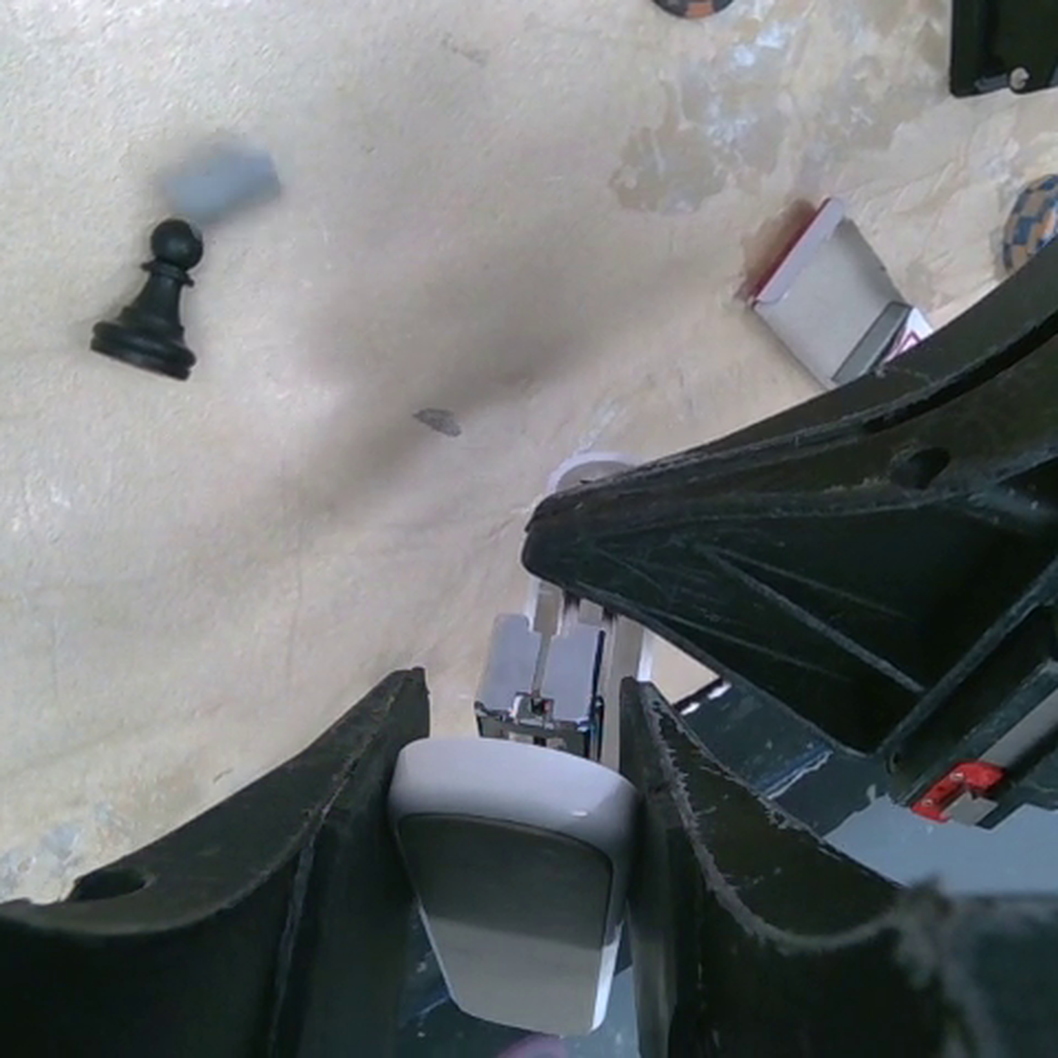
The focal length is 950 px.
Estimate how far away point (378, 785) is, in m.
0.107
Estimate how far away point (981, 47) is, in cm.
29.2
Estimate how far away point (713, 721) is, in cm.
36.0
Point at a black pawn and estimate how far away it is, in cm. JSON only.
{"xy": [142, 340], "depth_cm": 19.5}
